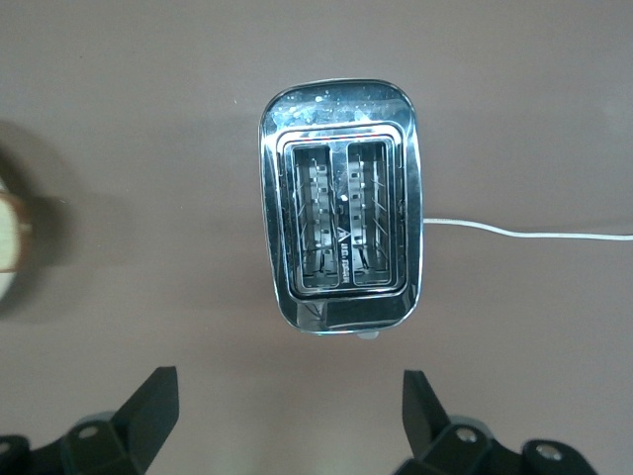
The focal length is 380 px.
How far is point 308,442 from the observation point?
63.7 centimetres

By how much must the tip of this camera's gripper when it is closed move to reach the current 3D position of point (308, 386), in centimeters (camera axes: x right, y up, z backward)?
(-0.7, -17.7, -45.1)

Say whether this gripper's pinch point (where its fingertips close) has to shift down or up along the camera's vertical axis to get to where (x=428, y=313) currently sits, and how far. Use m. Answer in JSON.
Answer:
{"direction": "down", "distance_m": 0.054}

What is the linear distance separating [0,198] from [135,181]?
0.586 ft

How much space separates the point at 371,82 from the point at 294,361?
0.433 m

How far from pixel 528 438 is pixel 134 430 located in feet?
2.327

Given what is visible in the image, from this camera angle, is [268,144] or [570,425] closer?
[268,144]

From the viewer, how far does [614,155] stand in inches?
20.95

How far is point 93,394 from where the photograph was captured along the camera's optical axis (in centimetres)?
62.2

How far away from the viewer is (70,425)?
24.95 inches

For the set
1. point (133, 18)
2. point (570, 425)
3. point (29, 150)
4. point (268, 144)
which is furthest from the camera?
point (570, 425)

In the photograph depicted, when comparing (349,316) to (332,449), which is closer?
(349,316)

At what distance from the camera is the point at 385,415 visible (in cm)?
62.4

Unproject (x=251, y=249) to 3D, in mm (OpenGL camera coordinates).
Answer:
(-100, -16, -569)

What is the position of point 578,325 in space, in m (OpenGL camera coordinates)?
(0.400, -0.133, -0.586)

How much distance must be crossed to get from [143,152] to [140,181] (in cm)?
4.1

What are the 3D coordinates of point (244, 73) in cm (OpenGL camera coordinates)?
(-10.1, 22.5, -51.8)

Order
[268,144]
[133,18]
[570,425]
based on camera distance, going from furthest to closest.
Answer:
[570,425] > [133,18] > [268,144]

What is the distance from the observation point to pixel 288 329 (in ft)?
1.951

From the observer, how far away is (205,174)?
54.6cm

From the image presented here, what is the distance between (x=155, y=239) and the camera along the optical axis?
567 mm

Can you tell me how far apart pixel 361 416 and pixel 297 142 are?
1.554 feet

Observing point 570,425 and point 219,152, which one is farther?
point 570,425

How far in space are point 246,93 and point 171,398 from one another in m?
0.459

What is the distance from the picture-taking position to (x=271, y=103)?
0.357 meters

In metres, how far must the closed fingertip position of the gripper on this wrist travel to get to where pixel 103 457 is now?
0.081

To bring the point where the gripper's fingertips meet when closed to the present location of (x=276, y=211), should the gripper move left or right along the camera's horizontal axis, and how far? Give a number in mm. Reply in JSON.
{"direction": "left", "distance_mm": 30}
